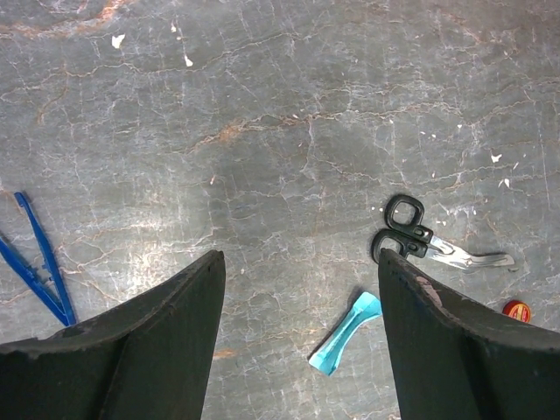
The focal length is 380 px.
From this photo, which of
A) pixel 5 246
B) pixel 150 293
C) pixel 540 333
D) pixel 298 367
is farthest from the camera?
pixel 298 367

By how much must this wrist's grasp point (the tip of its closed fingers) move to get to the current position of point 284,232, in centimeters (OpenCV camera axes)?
(-0.4, -0.2, 14.5)

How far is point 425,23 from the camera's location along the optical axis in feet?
0.989

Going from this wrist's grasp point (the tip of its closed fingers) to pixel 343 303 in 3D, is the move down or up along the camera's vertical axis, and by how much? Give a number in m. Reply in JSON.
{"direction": "down", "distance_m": 0.057}

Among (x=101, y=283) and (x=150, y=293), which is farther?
(x=101, y=283)

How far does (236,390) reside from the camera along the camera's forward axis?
297 mm

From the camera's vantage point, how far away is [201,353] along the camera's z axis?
0.115m

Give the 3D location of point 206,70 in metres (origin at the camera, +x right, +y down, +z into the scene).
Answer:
(-0.052, -0.100, 0.276)

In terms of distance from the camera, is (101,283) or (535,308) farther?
(535,308)

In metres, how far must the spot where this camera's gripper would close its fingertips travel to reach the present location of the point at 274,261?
0.148

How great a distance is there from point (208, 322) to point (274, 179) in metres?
0.178

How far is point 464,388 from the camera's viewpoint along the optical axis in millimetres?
67

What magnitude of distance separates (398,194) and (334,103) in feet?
0.298

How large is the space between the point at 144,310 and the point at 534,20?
1.291ft

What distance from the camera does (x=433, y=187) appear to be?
31.3cm

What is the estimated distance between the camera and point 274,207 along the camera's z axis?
0.957 feet

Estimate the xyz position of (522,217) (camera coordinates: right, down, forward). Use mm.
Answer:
(223, 7, 331)

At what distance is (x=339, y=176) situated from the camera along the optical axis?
29.8 cm

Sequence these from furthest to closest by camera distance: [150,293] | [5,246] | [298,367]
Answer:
[298,367] → [5,246] → [150,293]

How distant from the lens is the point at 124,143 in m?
0.271

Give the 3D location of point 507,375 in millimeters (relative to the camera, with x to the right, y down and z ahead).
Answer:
(33, 24, 52)

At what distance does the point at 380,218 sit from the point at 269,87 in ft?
0.443

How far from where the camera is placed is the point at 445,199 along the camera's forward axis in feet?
1.037

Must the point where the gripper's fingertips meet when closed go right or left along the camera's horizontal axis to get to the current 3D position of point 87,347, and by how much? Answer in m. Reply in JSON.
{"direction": "left", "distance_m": 0.038}

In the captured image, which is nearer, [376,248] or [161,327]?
[161,327]

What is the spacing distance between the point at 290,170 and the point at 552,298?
283mm

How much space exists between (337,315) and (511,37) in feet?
0.932
